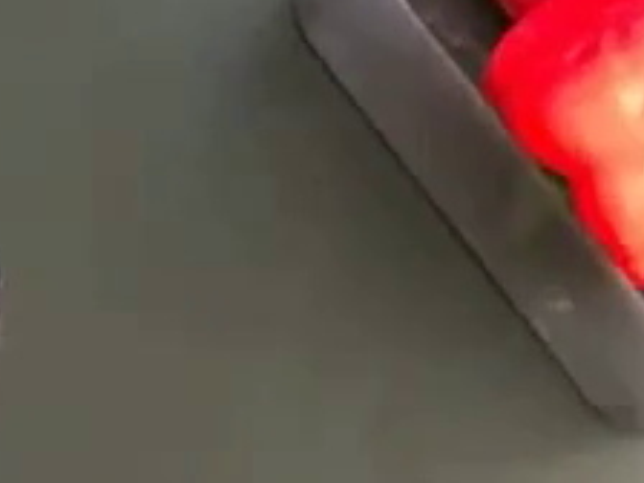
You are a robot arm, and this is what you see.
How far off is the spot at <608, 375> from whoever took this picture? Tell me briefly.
The distance between the lens and the spot at <608, 375> is 10.3 in.
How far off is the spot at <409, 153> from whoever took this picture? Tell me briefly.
The distance between the lens and the spot at <409, 153> is 10.6 in.
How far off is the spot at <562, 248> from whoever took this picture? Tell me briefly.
The distance between the lens and the spot at <562, 248> is 9.4 in.
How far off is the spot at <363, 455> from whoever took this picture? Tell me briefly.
The distance between the lens and the spot at <363, 455> is 10.0 in.
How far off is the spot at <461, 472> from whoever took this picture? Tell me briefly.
The distance between the lens and the spot at <461, 472> is 10.3 in.
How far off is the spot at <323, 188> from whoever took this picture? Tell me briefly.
The distance between the lens and the spot at <323, 188> is 10.6 in.
